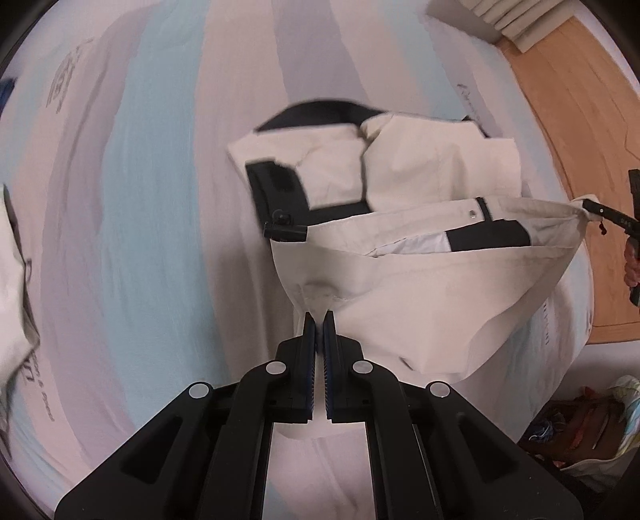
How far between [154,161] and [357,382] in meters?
0.378

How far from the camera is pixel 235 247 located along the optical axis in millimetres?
293

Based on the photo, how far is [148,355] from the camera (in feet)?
0.793

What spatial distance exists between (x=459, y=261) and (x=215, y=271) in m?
0.266

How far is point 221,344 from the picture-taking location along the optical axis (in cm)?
27.0

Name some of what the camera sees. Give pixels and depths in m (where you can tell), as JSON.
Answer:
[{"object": "black cord toggle", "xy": [285, 229]}, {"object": "hem", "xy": [420, 228], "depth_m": 0.196}]

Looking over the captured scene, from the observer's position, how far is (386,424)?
5.7 cm

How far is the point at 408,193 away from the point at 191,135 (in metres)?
0.324

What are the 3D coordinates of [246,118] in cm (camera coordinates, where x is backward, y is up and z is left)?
(-32.8, 22.3, 11.0)

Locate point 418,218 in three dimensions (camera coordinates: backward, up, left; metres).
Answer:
(-0.198, 0.038, -0.087)

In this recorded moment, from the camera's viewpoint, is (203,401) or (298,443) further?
(298,443)

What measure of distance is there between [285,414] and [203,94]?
45.0cm

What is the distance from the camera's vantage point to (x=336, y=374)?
8.5cm

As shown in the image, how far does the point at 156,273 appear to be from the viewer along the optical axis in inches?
10.50

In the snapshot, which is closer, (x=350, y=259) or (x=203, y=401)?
(x=203, y=401)

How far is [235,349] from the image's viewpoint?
0.273 m

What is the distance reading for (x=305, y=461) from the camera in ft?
0.871

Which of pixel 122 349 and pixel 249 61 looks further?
pixel 249 61
